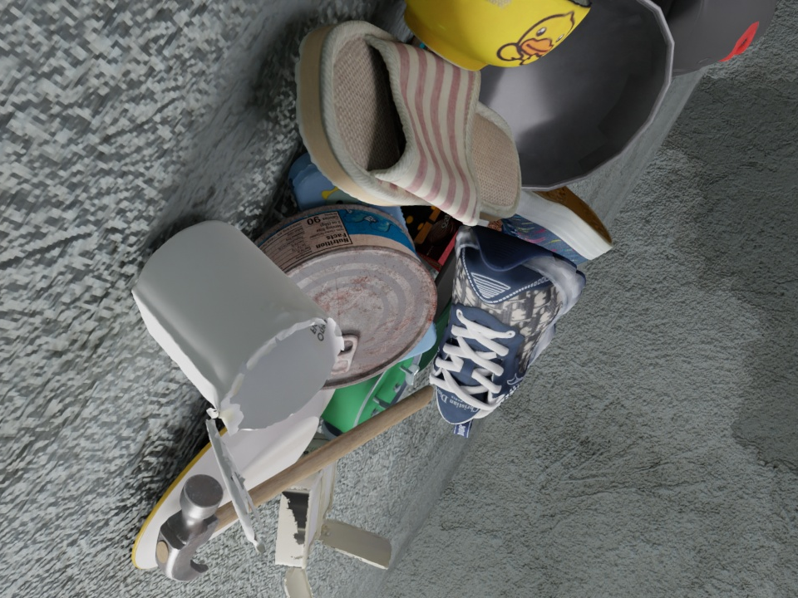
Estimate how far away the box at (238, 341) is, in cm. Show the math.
Opposite edges: (181, 230), (292, 415)
Actual size across the view ≈ 11.1 cm
Size in the image = sqrt((292 - 181)^2 + (415 - 230)^2) = 216 px
Focal length ≈ 760 px
Depth = focal length * actual size / size in the image = 760 * 11.1 / 216 = 39.1 cm
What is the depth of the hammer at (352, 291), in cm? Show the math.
Opposite edges: (316, 205), (393, 404)
Actual size across the view ≈ 17.3 cm
Size in the image = sqrt((393 - 316)^2 + (404 - 205)^2) = 213 px
Depth = focal length * actual size / size in the image = 760 * 17.3 / 213 = 61.7 cm
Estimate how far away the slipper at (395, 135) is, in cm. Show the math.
Opposite edges: (295, 79), (520, 182)
Actual size across the view ≈ 15.7 cm
Size in the image = sqrt((520 - 295)^2 + (182 - 79)^2) = 247 px
Depth = focal length * actual size / size in the image = 760 * 15.7 / 247 = 48.3 cm
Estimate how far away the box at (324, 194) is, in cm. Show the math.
Opposite edges: (304, 153), (434, 341)
Actual size across the view ≈ 16.2 cm
Size in the image = sqrt((434 - 304)^2 + (341 - 153)^2) = 229 px
Depth = focal length * actual size / size in the image = 760 * 16.2 / 229 = 53.8 cm
